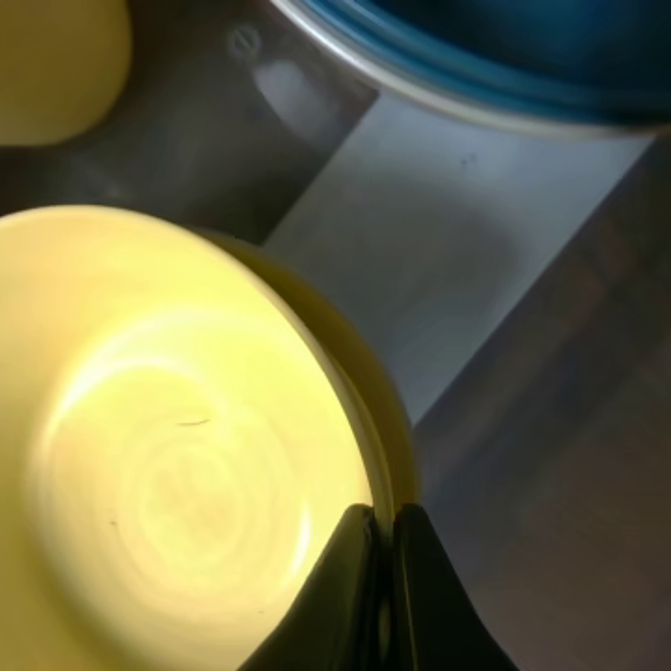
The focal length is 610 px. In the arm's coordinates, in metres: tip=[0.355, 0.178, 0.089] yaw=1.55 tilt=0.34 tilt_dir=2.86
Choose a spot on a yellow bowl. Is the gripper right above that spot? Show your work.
Yellow bowl: pixel (99, 444)
Spot straight below the gripper: (351, 411)
Error right in the picture ~ -0.064 m
Error up in the picture ~ 0.001 m
Picture right, in the arm's axes = (cos(yaw), sin(yaw)) = (cos(1.55), sin(1.55)) = (0.021, 1.000)
Picture up, in the arm's axes = (-sin(yaw), cos(yaw)) = (-1.000, 0.021)
Move = error right * picture right + error up * picture up = -0.064 * (0.021, 1.000) + 0.001 * (-1.000, 0.021) = (-0.002, -0.064) m
New position = tip + move = (0.355, 0.178) + (-0.002, -0.064) = (0.353, 0.114) m
Length of the move = sqrt((-0.002)**2 + (-0.064)**2) = 0.064 m
Lined up (within 0.02 m)? 0.064 >= 0.02, so no
